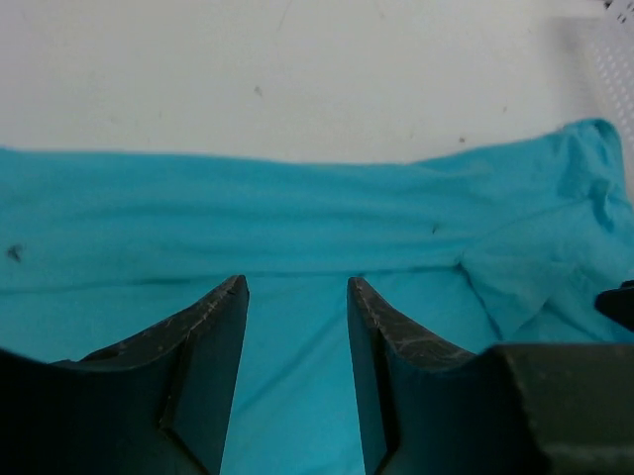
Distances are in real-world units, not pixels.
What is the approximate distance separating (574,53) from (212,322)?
570 mm

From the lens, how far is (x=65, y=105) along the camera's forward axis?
31.0cm

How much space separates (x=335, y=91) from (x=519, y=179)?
0.21 m

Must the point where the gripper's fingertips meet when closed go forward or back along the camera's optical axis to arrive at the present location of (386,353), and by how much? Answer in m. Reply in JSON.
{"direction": "back", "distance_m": 0.071}

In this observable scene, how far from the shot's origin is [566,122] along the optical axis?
17.13 inches

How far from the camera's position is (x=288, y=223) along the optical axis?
32.0 cm

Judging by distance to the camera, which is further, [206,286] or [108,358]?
[206,286]

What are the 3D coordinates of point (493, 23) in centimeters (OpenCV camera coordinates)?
(22.0, -26.0, 45.8)

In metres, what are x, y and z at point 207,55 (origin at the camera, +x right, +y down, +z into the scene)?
(-0.093, -0.170, 0.353)

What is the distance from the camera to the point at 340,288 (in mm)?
315

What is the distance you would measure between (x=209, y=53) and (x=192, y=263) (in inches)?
7.81

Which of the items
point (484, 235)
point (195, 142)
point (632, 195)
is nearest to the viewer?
point (195, 142)

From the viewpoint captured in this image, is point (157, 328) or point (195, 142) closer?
point (157, 328)

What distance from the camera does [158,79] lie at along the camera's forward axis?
335 mm

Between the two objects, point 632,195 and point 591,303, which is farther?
point 632,195

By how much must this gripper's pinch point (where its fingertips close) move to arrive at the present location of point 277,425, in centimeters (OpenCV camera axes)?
(-1.7, 11.4, 12.6)

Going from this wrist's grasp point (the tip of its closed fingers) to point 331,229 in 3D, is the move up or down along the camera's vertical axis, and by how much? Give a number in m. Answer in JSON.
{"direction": "up", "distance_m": 0.027}

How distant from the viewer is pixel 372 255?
0.33 metres

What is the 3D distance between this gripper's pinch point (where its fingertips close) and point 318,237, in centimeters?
17.4

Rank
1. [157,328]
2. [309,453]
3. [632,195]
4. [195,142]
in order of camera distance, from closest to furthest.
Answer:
[157,328], [309,453], [195,142], [632,195]

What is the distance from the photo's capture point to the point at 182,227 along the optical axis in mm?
300

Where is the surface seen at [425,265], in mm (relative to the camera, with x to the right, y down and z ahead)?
(100, 21, 336)

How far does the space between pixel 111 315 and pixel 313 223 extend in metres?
0.17

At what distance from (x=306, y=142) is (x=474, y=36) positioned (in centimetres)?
26.0

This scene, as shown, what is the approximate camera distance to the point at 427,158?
377 mm

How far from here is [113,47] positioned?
334 millimetres

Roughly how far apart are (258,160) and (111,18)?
0.18 m
